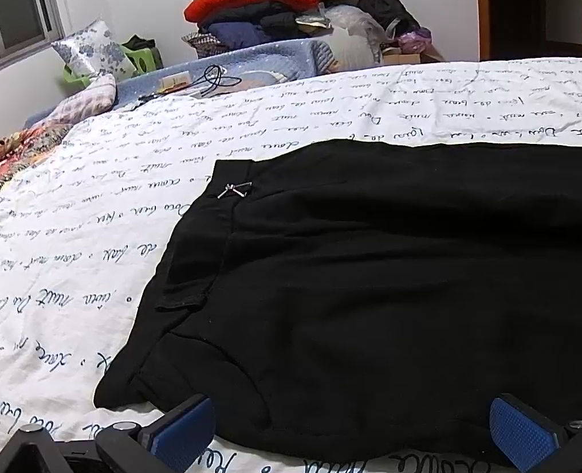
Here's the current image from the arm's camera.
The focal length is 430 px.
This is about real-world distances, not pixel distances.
distance from the point at x=321, y=89 to the point at x=36, y=384? Round it.
Answer:
26 inches.
Estimate the distance that separates the point at x=398, y=7 and the point at x=358, y=55. Round it.
Answer:
21 inches.
Estimate the distance between the camera and the point at x=398, y=7. Round it.
Answer:
92 inches.
what is distance of the point at x=36, y=384 to the camera
Round it.
Answer:
10 inches.
What's the range from the camera to the point at x=329, y=195? Round it.
Answer:
13 inches.
How long would a straight line from the point at x=301, y=449 to the point at x=329, y=195 be? Round it.
Answer:
8 inches.
What's the camera's distance to the point at x=382, y=219? Round it.
Answer:
12 inches.
